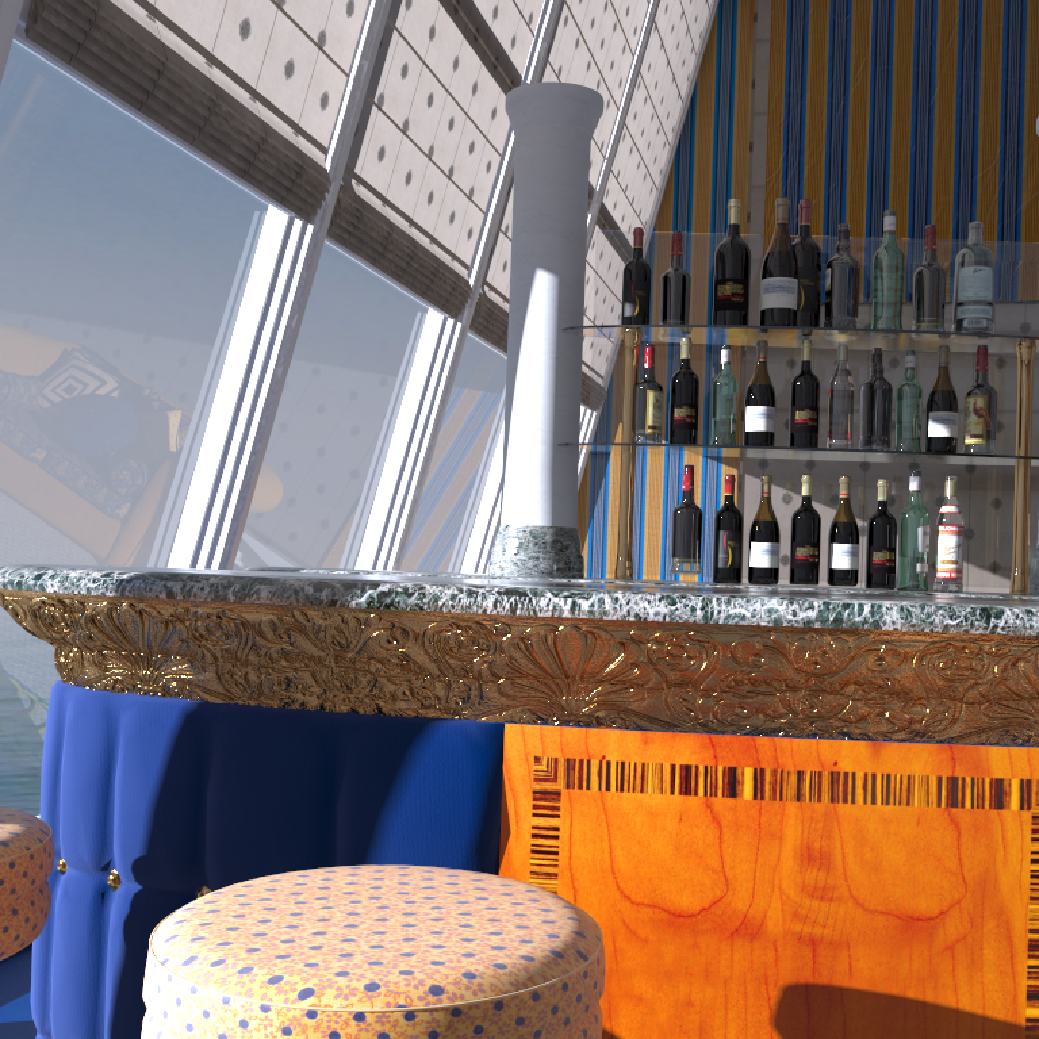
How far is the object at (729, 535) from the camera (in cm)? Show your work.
Endpoints: (730, 474), (726, 583)
True span ≈ 24.5 cm
Span in the image = sqrt((730 - 726)^2 + (583 - 474)^2) = 109 px
Focal length ≈ 1200 px
Depth = focal length * true span / span in the image = 1200 * 24.5 / 109 = 269.7 cm
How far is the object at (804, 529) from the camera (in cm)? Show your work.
Endpoints: (807, 474), (804, 584)
True span ≈ 24.5 cm
Span in the image = sqrt((807 - 804)^2 + (584 - 474)^2) = 110 px
Depth = focal length * true span / span in the image = 1200 * 24.5 / 110 = 267.3 cm
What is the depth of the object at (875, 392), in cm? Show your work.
Endpoints: (877, 347), (875, 449)
True span ≈ 22.5 cm
Span in the image = sqrt((877 - 875)^2 + (449 - 347)^2) = 102 px
Depth = focal length * true span / span in the image = 1200 * 22.5 / 102 = 264.7 cm
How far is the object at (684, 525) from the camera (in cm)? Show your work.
Endpoints: (690, 464), (685, 573)
True span ≈ 24.2 cm
Span in the image = sqrt((690 - 685)^2 + (573 - 464)^2) = 109 px
Depth = focal length * true span / span in the image = 1200 * 24.2 / 109 = 266.4 cm
